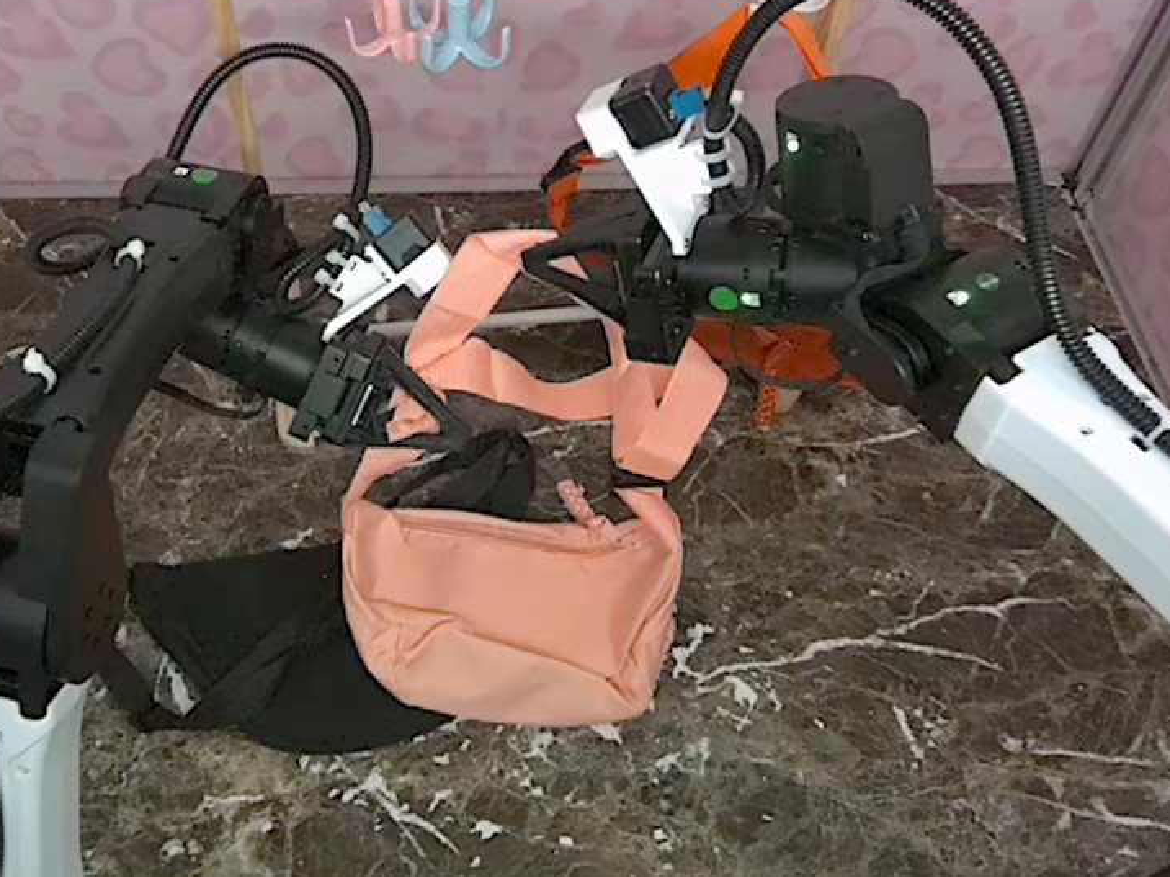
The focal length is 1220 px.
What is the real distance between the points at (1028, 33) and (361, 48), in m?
0.68
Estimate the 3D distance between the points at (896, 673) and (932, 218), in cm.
46.9
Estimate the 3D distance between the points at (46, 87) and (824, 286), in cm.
81.8
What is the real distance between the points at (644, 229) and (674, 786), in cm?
43.9
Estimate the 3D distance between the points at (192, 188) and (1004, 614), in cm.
69.4
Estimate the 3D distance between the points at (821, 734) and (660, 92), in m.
0.53
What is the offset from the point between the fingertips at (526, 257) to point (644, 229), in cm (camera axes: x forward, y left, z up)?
-7.0, -5.8, 1.3
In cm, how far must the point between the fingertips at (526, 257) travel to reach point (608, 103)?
13.0
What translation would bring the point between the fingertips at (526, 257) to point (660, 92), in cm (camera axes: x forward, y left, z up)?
-10.5, -6.0, 8.0
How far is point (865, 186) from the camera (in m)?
0.56
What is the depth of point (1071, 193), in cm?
124.5
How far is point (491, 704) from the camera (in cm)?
84.7
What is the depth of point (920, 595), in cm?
94.7
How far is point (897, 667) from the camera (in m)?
0.91
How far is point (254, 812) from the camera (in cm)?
84.8
